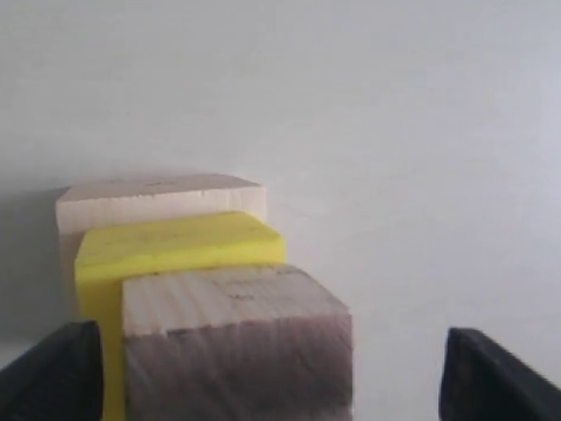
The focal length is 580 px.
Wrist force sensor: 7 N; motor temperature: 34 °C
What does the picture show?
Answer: Two plain wooden blocks and a yellow one are grouped together on a pale surface, with dark gripper fingertips at the lower edges.
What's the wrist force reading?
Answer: 7 N
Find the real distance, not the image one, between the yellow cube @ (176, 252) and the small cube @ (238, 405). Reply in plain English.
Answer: The distance is about 2.2 in.
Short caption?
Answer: Blocks below a robot gripper
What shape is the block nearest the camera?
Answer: It is a cube-like block with flat faces and straight edges.
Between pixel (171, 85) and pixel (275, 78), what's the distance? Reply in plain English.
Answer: About 2.2 in apart.
